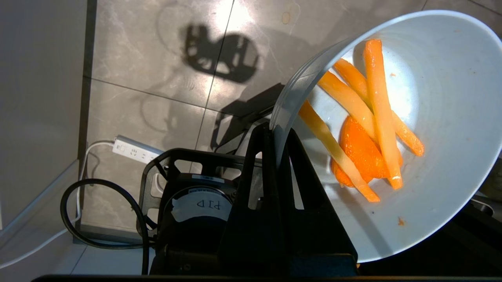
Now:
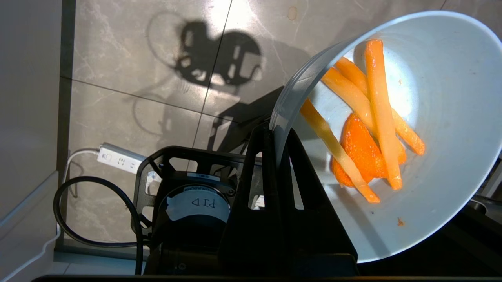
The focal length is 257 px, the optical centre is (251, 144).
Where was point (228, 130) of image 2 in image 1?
[230, 123]
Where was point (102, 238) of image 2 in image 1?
[114, 224]
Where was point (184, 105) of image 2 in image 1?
[190, 101]
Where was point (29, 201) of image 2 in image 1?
[56, 184]
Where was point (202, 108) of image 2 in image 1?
[206, 103]
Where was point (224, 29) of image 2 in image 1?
[225, 33]
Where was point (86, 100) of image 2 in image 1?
[103, 97]
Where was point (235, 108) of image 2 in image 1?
[235, 104]
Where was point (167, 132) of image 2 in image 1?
[173, 128]
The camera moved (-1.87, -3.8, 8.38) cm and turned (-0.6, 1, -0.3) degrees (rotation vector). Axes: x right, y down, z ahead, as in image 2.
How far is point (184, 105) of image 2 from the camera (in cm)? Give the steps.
In image 1: (190, 101)
Lens distortion: small
With the camera's turn undone = (190, 101) rotated by (0.6, -1, 0.3) degrees = (185, 98)
Disparity in y = 98 - 105 = -7 px, too small to triangulate
Depth by eye: about 79.1 cm
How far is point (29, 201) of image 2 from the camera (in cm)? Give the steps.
In image 1: (56, 184)
Lens distortion: small
With the camera's turn undone = (56, 184) rotated by (0.6, -1, 0.3) degrees = (49, 181)
Disparity in x = 49 - 29 = 20 px
Pixels from centre = 49 - 251 = -202 px
Depth = (focal length * move right - pixels from centre * move ahead) / disparity = (257 * (-1.87) - (-202) * 8.38) / 20 = (-480.59 - (-1692.76)) / 20 = 1212.17 / 20 = 60.6 cm
